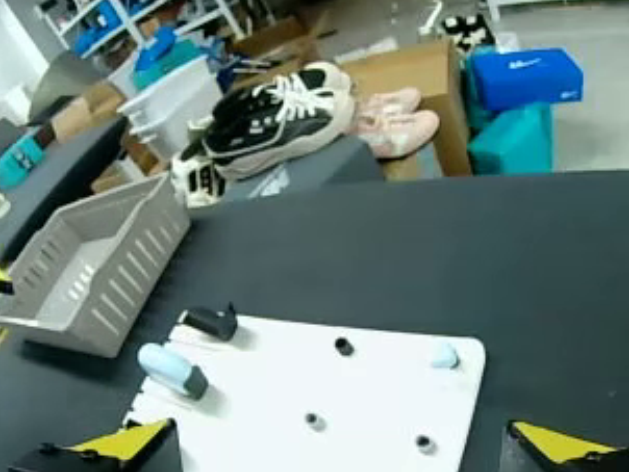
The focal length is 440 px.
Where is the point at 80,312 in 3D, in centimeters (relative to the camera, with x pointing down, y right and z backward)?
(7.7, -24.9, -41.4)

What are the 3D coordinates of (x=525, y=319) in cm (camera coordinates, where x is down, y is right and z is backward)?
(5.6, 14.6, -27.5)

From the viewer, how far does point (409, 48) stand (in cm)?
132.3

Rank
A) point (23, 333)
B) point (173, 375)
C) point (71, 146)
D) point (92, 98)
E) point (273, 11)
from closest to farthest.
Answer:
1. point (173, 375)
2. point (23, 333)
3. point (71, 146)
4. point (92, 98)
5. point (273, 11)

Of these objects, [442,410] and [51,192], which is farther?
[51,192]

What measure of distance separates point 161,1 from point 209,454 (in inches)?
157.38

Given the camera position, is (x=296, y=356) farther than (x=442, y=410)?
Yes

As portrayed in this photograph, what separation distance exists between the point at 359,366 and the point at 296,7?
4506mm

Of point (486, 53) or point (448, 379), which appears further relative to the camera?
point (486, 53)

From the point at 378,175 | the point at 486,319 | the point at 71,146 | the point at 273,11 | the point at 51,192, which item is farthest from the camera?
the point at 273,11

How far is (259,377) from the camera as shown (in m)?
0.334

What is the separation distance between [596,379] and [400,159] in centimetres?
73.6

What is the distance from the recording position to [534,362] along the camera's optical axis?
25.0 centimetres

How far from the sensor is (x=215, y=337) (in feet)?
1.274

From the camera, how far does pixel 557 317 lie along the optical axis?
0.264 m

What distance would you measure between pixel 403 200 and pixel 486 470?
27.0 cm

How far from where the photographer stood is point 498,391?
0.248 m

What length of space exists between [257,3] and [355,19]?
0.908 metres

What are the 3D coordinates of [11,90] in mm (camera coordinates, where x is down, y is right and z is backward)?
(-1716, -3469, -3959)

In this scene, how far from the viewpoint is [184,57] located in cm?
258.1

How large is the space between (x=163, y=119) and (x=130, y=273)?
1.402 m

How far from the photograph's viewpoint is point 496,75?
45.42 inches

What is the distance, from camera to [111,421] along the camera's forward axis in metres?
0.383
